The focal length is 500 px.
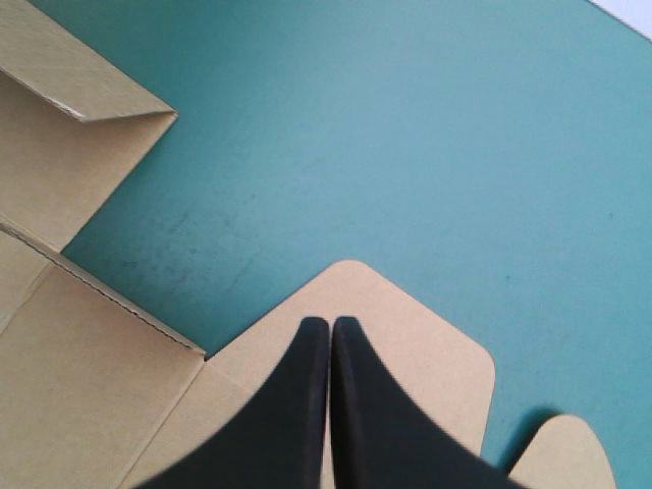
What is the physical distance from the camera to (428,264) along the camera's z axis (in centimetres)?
31.6

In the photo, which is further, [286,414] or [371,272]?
[371,272]

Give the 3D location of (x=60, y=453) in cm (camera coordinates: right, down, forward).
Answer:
(-13.9, 12.3, 26.7)

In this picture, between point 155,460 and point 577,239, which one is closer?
point 155,460

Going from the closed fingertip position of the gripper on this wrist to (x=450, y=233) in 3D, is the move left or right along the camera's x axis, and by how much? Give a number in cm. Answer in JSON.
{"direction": "right", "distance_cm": 7.9}

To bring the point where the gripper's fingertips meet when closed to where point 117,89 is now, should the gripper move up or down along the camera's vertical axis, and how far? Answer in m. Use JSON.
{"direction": "up", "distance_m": 0.102}

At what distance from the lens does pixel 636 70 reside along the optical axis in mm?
362

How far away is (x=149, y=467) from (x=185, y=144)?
0.593 feet

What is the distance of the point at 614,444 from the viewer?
1.053 feet

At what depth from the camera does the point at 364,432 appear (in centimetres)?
7.3

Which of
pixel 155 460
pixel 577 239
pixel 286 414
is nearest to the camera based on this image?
pixel 286 414

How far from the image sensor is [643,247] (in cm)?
34.4

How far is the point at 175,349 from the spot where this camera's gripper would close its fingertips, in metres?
0.186

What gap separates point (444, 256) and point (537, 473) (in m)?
0.142

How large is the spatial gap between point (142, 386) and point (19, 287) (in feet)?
0.278

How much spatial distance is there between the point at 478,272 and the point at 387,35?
0.166 m

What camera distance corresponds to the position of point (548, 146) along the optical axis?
1.121ft

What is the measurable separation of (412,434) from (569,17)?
371mm

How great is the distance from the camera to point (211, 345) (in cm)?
28.7

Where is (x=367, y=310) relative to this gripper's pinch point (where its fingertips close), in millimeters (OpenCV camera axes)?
(24, 22, 182)

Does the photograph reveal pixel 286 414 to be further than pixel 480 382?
No

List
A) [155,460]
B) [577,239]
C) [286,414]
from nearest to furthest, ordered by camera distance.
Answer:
[286,414] → [155,460] → [577,239]

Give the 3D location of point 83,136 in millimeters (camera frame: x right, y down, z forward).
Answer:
(-137, -48, 289)

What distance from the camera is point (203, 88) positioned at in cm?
30.8

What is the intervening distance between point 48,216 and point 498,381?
281 mm

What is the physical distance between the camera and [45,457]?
266 millimetres

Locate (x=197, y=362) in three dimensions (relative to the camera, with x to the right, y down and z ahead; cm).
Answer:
(-7.2, 8.0, 28.4)
